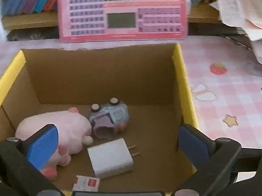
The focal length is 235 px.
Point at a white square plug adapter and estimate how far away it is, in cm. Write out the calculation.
Location: (110, 161)
Edges: (91, 164), (130, 153)
Size in the image = √((130 − 91)² + (164 − 153)²) = 41 px
True size ≈ 5.1 cm
Distance = focal length × true size / size in the image = 235 × 5.1 / 41 = 29.2 cm
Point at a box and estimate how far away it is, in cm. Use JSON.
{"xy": [183, 79], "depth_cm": 25.6}
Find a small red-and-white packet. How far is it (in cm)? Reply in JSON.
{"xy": [87, 183], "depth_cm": 26.5}
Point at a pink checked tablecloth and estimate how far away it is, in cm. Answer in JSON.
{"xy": [235, 101], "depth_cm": 37.0}
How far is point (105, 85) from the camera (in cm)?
36.2
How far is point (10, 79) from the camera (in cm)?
30.3
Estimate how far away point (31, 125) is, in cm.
26.9
